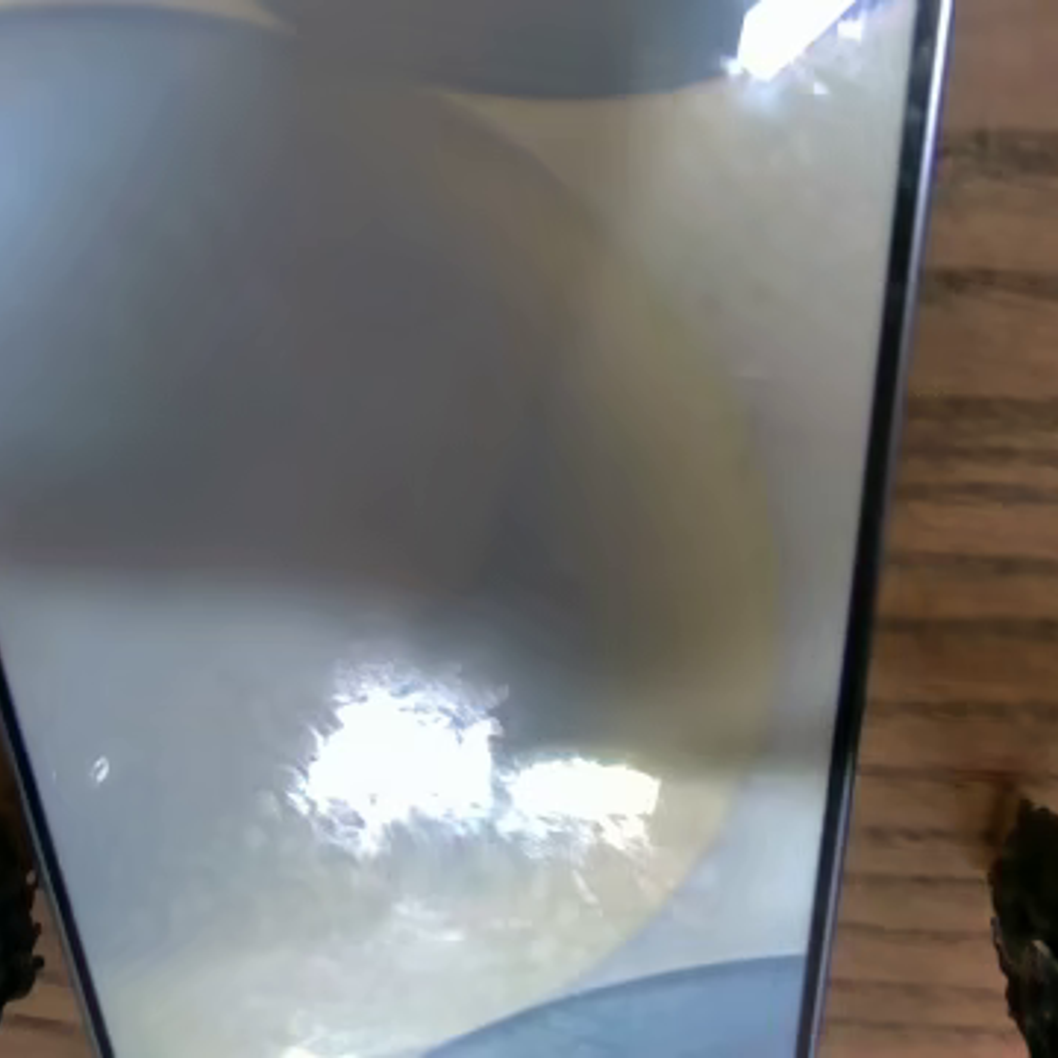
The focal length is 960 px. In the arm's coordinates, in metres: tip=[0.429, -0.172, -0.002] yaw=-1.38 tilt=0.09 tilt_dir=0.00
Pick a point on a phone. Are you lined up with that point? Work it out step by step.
Phone: pixel (430, 442)
Where the gripper would land: (478, 868)
Error right in the image ≈ -0.004 m
Error up in the image ≈ 0.044 m
Image right, in the arm's axes = (cos(yaw), sin(yaw)) = (cos(-1.38), sin(-1.38)) = (0.190, -0.982)
Image up, in the arm's axes = (-sin(yaw), cos(yaw)) = (0.982, 0.190)
Move = error right * image right + error up * image up = -0.004 * (0.190, -0.982) + 0.044 * (0.982, 0.190) = (0.042, 0.012) m
Goal = tip + move = (0.429, -0.172) + (0.042, 0.012) = (0.471, -0.160) m
Distance to move = sqrt(0.042^2 + 0.012^2) = 0.044 m
Lined up (within 0.02 m)? 0.044 >= 0.02, so no
